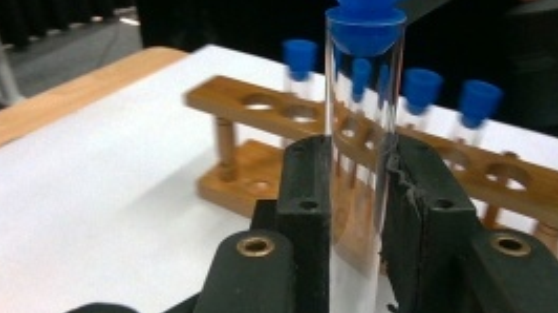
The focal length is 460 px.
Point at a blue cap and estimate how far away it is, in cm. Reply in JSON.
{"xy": [481, 93], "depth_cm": 21.5}
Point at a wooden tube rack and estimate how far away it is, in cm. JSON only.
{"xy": [288, 112], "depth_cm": 27.5}
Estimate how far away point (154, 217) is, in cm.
31.9
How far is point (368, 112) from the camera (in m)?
0.074
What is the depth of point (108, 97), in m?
0.457
